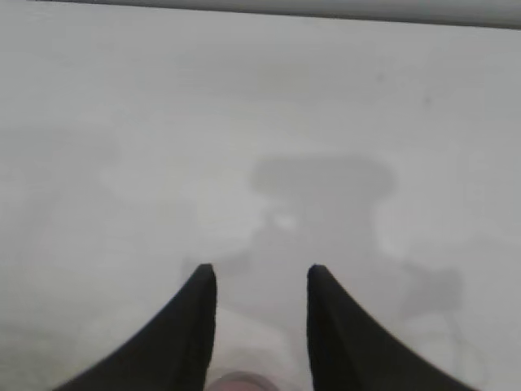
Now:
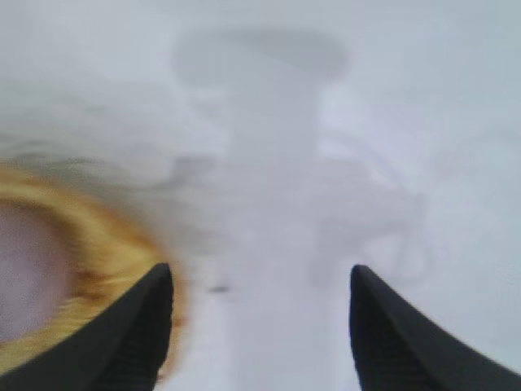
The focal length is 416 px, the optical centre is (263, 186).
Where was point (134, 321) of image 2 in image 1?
on the gripper
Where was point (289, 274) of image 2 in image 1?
out of view
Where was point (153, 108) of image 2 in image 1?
[235, 303]
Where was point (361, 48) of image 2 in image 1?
[409, 249]
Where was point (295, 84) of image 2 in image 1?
[354, 280]
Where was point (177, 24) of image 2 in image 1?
[255, 235]
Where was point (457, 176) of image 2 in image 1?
out of view
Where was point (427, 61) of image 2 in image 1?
[471, 258]
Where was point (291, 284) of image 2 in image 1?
out of view
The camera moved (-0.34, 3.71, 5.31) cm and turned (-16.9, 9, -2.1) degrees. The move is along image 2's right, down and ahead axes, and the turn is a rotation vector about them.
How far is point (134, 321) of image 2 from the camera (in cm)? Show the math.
In image 1: it moves with the camera, so can't triangulate
Estimated depth: about 8.8 cm
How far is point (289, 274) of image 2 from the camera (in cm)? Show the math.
In image 1: out of view, so can't triangulate
Estimated depth: about 25.4 cm
